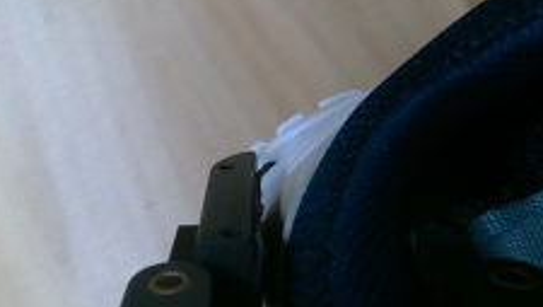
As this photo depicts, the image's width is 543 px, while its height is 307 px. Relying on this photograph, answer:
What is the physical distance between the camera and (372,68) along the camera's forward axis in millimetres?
207

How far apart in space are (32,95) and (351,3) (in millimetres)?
130

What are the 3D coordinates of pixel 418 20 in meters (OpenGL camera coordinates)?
(0.058, 0.053, -0.209)

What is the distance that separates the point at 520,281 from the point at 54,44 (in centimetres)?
18.8

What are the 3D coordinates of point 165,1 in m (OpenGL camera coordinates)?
(-0.042, 0.060, -0.206)

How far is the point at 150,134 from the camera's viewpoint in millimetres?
202

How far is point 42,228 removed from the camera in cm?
19.8

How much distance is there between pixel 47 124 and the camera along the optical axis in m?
0.201

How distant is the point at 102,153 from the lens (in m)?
0.201

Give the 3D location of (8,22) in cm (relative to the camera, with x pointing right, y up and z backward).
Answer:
(-10.3, 5.1, -20.3)

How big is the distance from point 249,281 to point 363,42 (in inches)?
5.91

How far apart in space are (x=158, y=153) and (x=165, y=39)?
0.045 m

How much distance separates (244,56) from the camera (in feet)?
0.675

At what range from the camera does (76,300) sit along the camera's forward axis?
0.197 metres

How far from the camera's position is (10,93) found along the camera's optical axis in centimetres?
20.1

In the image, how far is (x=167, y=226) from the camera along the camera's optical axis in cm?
20.0

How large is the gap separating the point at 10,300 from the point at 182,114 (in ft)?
0.314

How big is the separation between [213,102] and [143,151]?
0.033 metres
